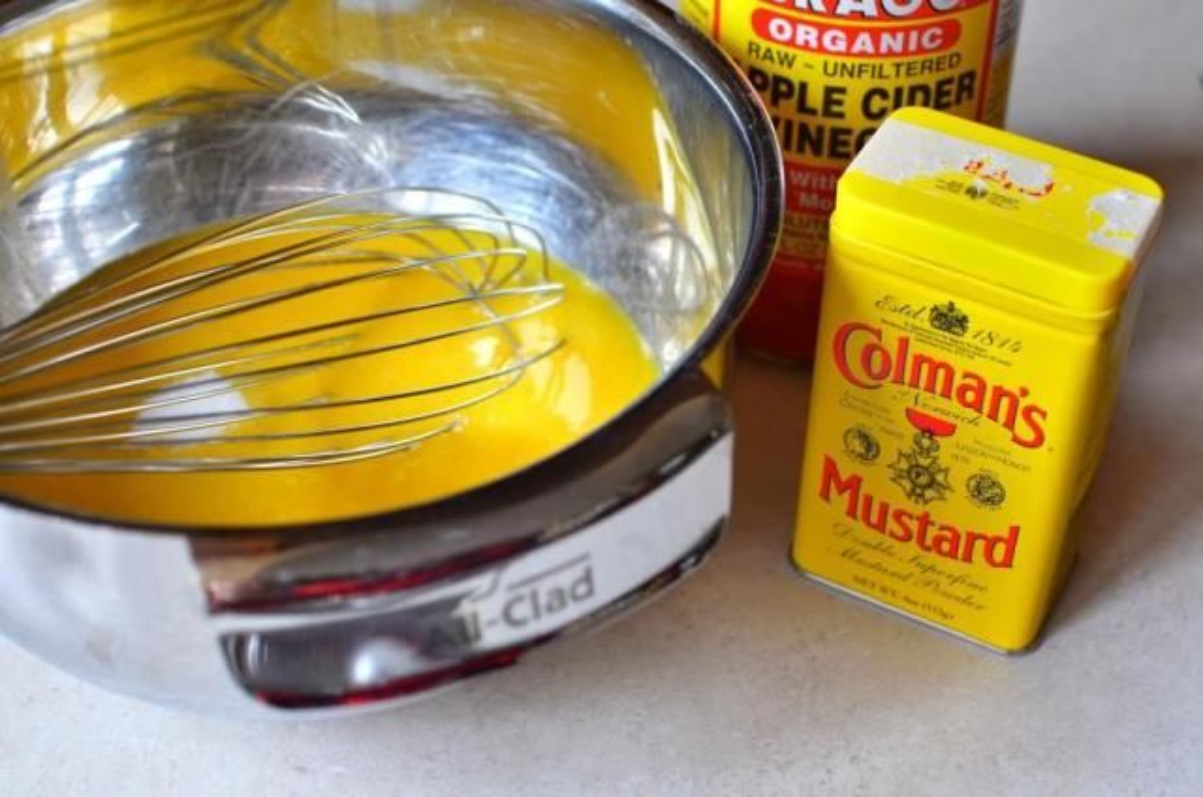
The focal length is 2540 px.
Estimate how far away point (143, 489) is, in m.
0.61
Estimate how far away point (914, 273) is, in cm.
54.6
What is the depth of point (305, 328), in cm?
65.6
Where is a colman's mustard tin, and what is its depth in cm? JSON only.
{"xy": [967, 369], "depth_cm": 55.4}
